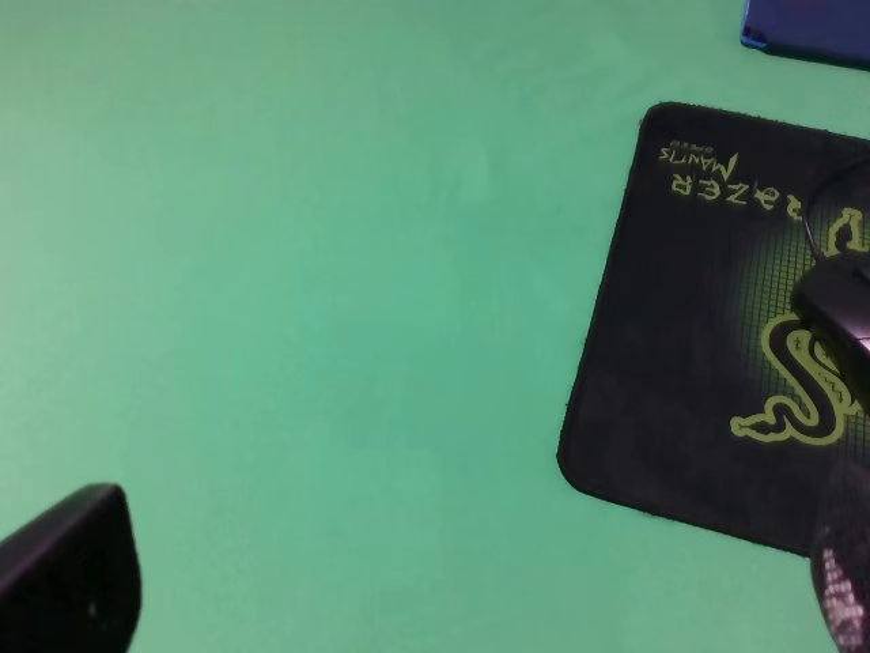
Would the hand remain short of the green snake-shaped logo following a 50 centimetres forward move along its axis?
No.
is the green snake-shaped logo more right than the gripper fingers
Yes.
